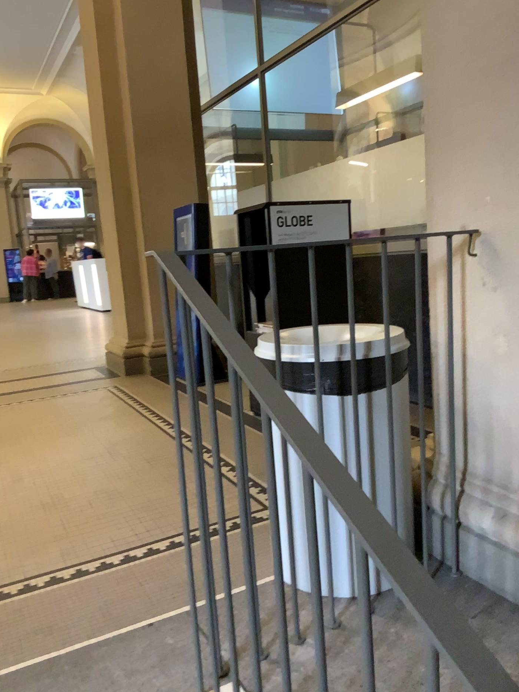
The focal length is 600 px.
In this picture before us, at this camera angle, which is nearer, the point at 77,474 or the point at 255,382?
the point at 255,382

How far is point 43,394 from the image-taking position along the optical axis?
4.74 m

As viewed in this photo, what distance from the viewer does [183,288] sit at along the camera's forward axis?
1074 mm

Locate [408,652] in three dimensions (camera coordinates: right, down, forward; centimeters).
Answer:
(37, 75, 147)

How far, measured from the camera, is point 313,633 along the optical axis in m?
1.08

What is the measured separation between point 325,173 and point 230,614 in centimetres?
366

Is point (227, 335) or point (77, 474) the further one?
point (77, 474)

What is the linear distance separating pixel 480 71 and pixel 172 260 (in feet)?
3.33

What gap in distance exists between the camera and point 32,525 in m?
2.32

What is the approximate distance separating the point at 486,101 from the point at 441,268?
47 cm

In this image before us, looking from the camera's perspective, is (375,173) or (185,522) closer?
(185,522)

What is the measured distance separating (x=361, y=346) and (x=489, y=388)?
39cm

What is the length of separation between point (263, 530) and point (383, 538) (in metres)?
1.53

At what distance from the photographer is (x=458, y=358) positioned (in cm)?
179

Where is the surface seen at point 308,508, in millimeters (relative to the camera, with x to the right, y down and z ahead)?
(125, 416, 1531)

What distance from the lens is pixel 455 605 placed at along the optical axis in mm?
1599

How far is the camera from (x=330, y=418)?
5.28 feet

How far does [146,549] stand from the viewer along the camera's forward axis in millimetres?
2046

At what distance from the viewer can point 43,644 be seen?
5.19 ft

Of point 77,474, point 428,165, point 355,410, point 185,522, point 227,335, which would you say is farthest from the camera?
point 77,474

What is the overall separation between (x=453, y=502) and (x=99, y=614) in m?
1.09

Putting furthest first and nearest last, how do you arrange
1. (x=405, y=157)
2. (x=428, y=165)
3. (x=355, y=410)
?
(x=405, y=157) > (x=428, y=165) > (x=355, y=410)

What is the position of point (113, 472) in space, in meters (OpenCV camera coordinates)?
(-0.70, 0.60, 2.86)
